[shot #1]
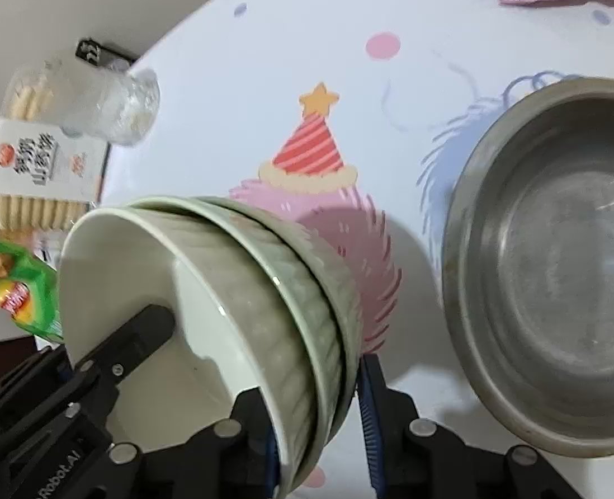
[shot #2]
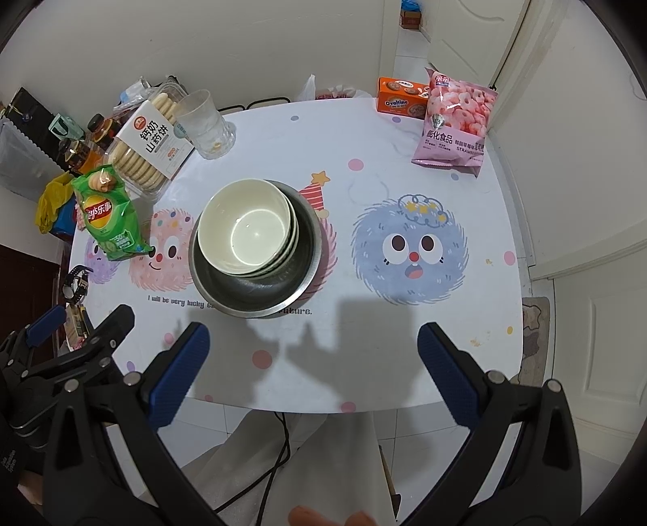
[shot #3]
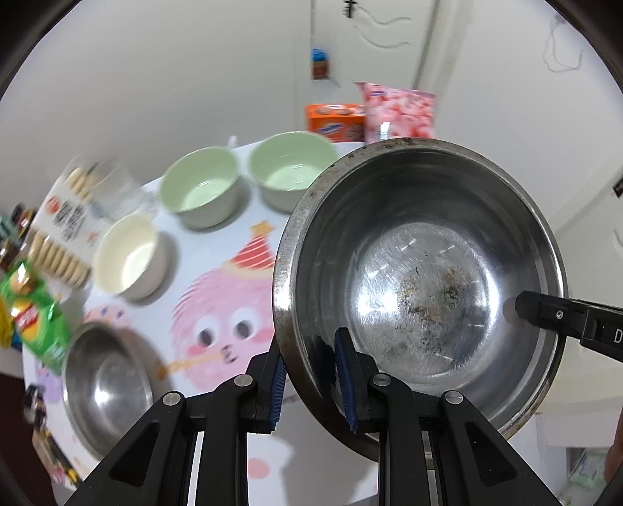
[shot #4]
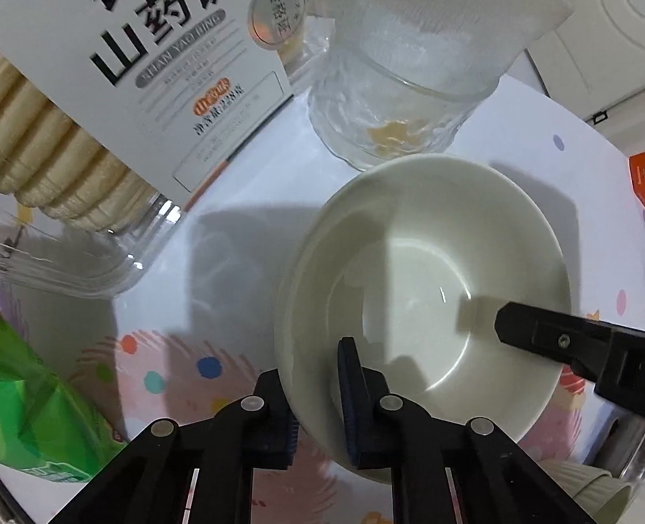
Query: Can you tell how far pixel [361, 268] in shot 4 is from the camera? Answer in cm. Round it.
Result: It's roughly 14 centimeters from the lens.
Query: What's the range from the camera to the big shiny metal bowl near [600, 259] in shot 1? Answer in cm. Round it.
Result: 15 centimeters.
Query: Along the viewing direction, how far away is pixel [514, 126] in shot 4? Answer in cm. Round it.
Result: That's 16 centimeters.
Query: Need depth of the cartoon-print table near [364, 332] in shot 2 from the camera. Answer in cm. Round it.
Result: The camera is 32 centimeters from the cartoon-print table near [364, 332] in shot 2.
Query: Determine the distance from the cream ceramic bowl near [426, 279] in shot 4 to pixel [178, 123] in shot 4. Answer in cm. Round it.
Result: Approximately 13 centimeters.
